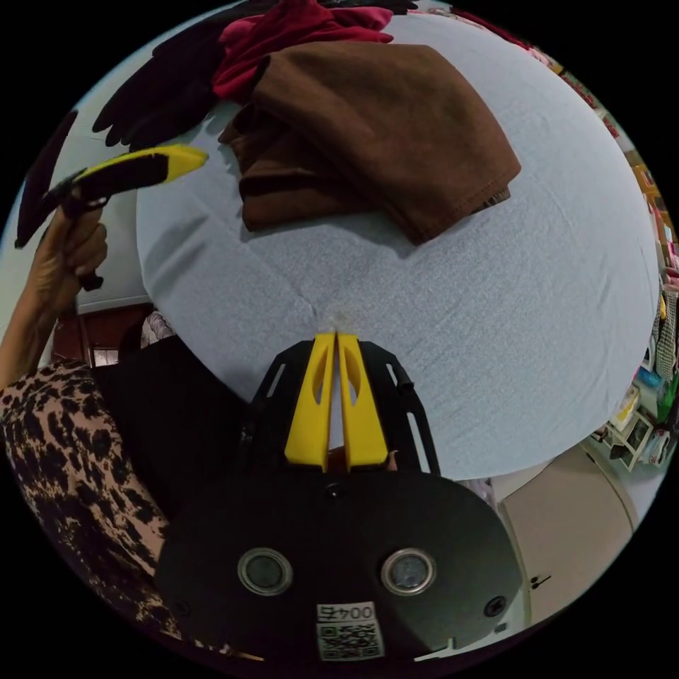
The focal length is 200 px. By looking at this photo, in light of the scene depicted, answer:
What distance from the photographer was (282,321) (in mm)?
153

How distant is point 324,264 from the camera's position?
0.442ft

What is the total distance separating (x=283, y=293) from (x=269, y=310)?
19 mm

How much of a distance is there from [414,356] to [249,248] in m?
0.156

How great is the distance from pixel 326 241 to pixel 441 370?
0.421 ft

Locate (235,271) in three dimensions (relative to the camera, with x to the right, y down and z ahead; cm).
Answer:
(-9.0, -6.3, 14.9)

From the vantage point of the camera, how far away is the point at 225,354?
175 millimetres

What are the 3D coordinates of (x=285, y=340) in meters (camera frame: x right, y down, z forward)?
(-0.045, -0.004, 0.157)

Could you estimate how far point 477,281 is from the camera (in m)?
0.117

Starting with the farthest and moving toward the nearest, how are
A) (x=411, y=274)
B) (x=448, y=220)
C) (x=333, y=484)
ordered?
(x=411, y=274) → (x=448, y=220) → (x=333, y=484)

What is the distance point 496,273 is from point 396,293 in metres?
0.079

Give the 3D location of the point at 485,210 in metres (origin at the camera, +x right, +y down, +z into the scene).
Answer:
(0.107, -0.099, 0.102)

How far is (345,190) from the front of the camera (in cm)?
10.8

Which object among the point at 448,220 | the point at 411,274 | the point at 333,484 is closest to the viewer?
the point at 333,484

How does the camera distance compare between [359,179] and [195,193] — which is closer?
[359,179]

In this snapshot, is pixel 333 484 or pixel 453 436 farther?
pixel 453 436

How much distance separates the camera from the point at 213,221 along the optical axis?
14.0 cm

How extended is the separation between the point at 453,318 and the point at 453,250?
49 mm

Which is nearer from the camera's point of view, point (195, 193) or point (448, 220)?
point (448, 220)

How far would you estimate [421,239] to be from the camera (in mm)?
105

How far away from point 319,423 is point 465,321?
0.402ft

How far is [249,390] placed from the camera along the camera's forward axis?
181mm

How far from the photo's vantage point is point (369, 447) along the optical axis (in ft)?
0.205
